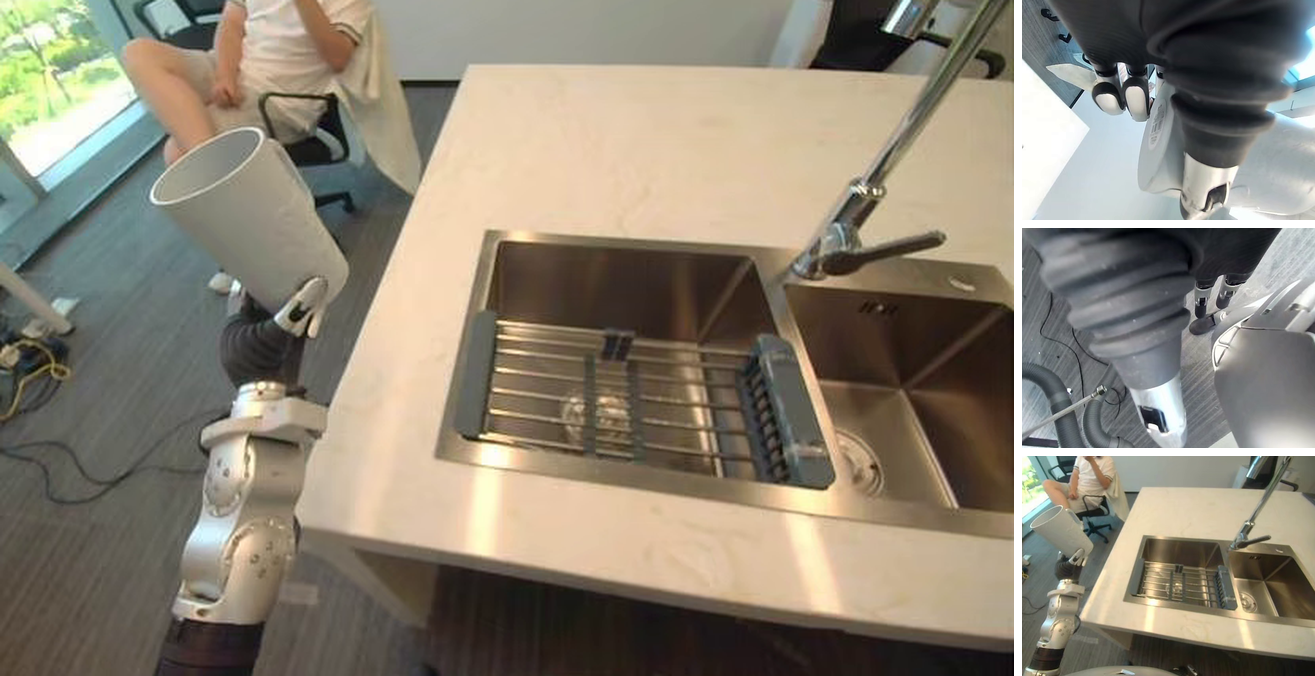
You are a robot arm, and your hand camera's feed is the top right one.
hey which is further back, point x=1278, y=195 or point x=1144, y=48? Point x=1278, y=195, it's more distant.
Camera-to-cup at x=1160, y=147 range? I'd say 8.9 cm.
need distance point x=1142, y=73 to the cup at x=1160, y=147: Just about 5.6 cm.
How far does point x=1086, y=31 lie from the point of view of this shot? Its depth is about 6.5 cm.
